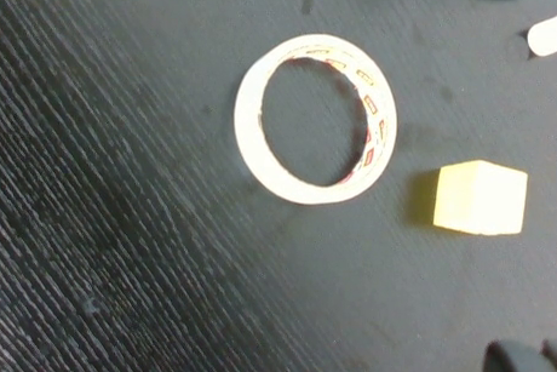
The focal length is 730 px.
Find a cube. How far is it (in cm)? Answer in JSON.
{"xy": [481, 194], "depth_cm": 45.0}
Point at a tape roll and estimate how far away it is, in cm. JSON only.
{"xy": [331, 50], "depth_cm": 44.5}
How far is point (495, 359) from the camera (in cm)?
10.7
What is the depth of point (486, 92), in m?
0.51
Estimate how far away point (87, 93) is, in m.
0.40
